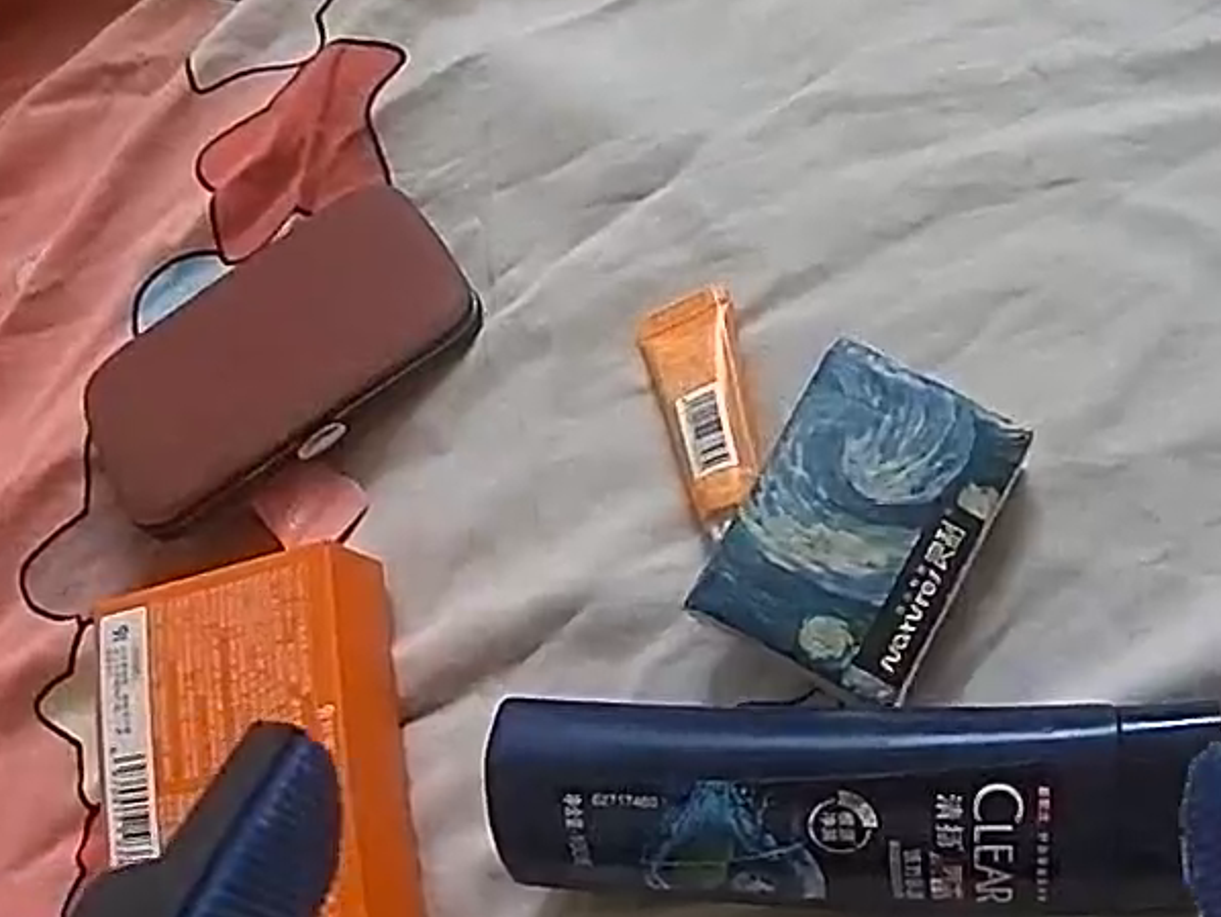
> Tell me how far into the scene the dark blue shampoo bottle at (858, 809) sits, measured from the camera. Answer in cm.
21.1 cm
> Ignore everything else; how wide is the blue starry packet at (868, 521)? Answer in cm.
4.5 cm
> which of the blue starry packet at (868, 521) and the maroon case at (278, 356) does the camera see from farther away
The maroon case
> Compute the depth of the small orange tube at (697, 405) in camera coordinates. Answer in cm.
28.1 cm
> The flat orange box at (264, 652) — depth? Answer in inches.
10.3 in
